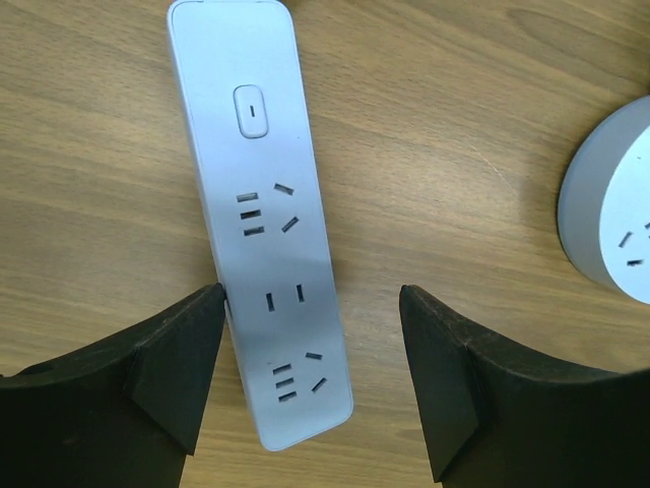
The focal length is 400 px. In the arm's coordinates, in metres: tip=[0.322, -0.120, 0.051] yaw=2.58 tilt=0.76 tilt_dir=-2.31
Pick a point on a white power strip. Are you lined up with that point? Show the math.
White power strip: pixel (236, 63)
Spot straight below the gripper: (309, 287)
Error right in the image ≈ -0.026 m
Error up in the image ≈ 0.082 m
Image right, in the arm's axes = (cos(yaw), sin(yaw)) = (cos(2.58), sin(2.58)) = (-0.846, 0.533)
Image up, in the arm's axes = (-sin(yaw), cos(yaw)) = (-0.533, -0.846)
Move = error right × image right + error up × image up = -0.026 × (-0.846, 0.533) + 0.082 × (-0.533, -0.846) = (-0.022, -0.083) m
Target = tip + move = (0.322, -0.120) + (-0.022, -0.083) = (0.300, -0.203) m
Distance to move = √((-0.022)² + (-0.083)²) = 0.086 m
Lined up (within 0.02 m)? 0.086 ≥ 0.02, so no
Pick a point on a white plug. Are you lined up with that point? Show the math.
White plug: pixel (603, 208)
Spot straight below the gripper: (309, 287)
Error right in the image ≈ 0.131 m
Error up in the image ≈ 0.029 m
Image right, in the arm's axes = (cos(yaw), sin(yaw)) = (cos(2.58), sin(2.58)) = (-0.846, 0.533)
Image up, in the arm's axes = (-sin(yaw), cos(yaw)) = (-0.533, -0.846)
Move = error right × image right + error up × image up = 0.131 × (-0.846, 0.533) + 0.029 × (-0.533, -0.846) = (-0.126, 0.045) m
Target = tip + move = (0.322, -0.120) + (-0.126, 0.045) = (0.196, -0.075) m
Distance to move = √((-0.126)² + 0.045²) = 0.134 m
Lined up (within 0.02 m)? 0.134 ≥ 0.02, so no
